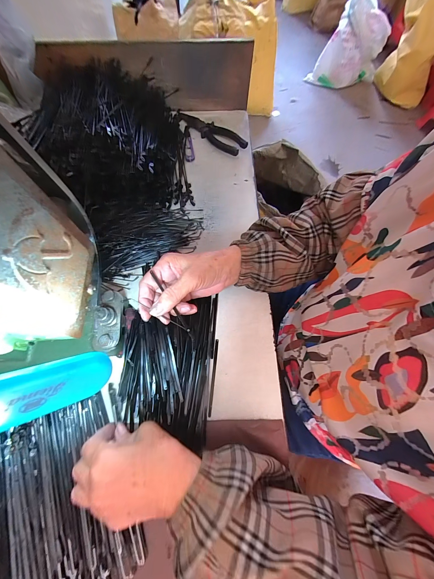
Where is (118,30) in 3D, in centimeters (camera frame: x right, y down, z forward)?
(-47.2, -124.0, 106.1)

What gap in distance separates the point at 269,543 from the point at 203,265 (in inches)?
10.42

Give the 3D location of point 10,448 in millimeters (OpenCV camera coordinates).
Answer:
(-234, 180, 251)

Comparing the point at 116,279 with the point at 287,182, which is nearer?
the point at 116,279

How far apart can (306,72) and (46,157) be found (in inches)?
97.29

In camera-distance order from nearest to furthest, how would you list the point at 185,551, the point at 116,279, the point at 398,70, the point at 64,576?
1. the point at 185,551
2. the point at 64,576
3. the point at 116,279
4. the point at 398,70

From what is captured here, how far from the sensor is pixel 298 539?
0.184 metres

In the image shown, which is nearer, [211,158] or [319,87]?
[211,158]

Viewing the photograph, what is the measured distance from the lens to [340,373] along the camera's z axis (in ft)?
0.874

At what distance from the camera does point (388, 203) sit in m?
0.221

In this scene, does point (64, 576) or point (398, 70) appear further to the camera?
point (398, 70)

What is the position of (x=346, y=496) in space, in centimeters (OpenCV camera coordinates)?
(27.7, 44.3, 47.4)

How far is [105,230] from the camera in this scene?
0.368 metres

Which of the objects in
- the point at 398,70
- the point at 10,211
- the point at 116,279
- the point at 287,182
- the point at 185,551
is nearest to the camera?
the point at 10,211

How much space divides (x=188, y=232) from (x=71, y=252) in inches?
9.32

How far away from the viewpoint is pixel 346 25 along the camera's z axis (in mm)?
1586

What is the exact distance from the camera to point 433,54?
1.583 m

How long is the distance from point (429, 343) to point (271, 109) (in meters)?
2.125

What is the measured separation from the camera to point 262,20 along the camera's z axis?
136.1 cm

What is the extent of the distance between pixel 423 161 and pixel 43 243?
0.305 meters

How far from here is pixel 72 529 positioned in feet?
0.765

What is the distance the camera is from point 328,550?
0.589ft

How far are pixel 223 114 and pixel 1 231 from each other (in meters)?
0.561
